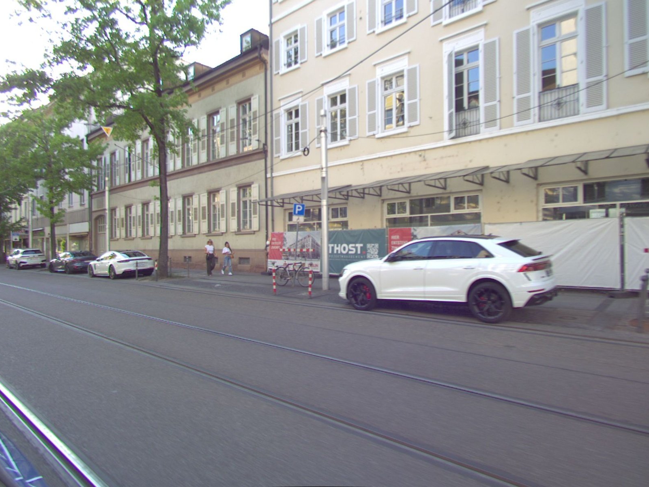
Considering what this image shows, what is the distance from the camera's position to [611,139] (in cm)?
1103

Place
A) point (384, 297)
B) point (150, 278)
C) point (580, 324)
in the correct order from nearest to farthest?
point (580, 324)
point (384, 297)
point (150, 278)

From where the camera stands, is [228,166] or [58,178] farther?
[58,178]

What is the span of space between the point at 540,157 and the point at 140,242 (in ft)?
87.9

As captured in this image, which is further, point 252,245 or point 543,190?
point 252,245

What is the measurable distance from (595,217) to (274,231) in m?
13.2

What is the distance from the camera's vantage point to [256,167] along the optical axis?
2097 cm

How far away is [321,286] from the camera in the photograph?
585 inches

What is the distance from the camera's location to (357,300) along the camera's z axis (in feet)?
32.3

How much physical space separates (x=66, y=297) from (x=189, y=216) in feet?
43.3

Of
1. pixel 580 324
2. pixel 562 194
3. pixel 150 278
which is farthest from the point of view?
pixel 150 278

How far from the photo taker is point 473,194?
13671 mm

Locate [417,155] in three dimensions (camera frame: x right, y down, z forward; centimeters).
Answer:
(342, -313, 1489)

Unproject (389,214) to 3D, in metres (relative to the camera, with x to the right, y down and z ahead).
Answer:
(2.52, -1.08, 15.74)

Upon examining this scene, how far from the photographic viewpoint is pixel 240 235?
21.9 meters

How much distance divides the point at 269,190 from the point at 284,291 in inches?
329

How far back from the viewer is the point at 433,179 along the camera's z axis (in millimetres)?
14572

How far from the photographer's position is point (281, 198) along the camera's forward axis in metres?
17.5

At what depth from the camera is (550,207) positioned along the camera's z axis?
39.9 feet

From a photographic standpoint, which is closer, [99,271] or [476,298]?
[476,298]

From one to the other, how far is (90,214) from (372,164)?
3029 centimetres

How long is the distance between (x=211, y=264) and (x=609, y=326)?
1662cm

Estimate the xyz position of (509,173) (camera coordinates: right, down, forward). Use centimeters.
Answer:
(581, -215, 1274)
